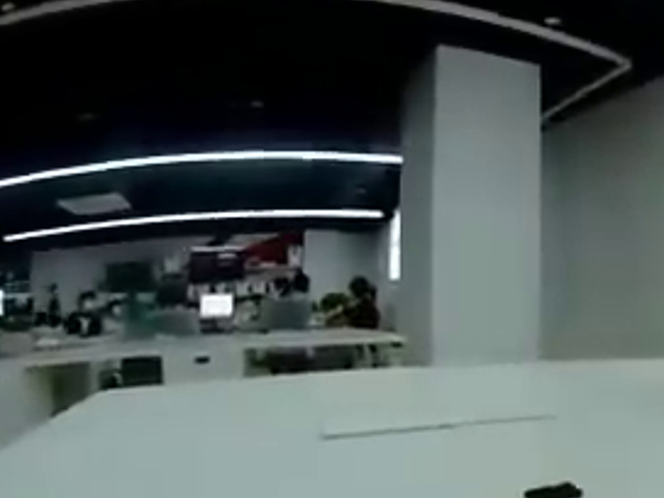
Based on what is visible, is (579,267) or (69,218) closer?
(579,267)

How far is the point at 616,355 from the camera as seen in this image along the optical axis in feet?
10.102

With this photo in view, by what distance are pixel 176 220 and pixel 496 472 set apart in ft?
18.473

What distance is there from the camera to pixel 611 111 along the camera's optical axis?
3.404 m

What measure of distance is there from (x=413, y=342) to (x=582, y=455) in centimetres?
302.1

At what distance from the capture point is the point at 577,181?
12.326ft

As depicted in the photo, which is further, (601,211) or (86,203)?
(86,203)

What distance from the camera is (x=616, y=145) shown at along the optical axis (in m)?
3.313

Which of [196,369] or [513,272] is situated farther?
[513,272]

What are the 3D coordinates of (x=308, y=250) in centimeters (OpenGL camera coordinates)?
(-26.8, -0.8, -603.3)

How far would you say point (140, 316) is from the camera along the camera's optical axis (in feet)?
10.649

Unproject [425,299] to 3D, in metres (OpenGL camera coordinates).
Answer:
(0.599, -0.319, -3.262)

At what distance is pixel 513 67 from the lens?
3.431m

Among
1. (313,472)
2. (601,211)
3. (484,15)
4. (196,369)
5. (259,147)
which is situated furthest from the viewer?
(259,147)

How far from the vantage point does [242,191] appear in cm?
573.6

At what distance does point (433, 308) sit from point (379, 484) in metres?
2.884

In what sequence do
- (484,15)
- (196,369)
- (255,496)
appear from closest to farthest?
(255,496) < (196,369) < (484,15)

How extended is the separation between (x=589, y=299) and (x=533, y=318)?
1.937 ft

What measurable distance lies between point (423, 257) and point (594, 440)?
9.633ft

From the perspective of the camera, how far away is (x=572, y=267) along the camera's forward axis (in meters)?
3.703

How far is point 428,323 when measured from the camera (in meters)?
3.216

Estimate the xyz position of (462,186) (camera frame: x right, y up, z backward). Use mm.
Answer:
(819, 418, -3297)

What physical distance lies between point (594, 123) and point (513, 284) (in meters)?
1.532
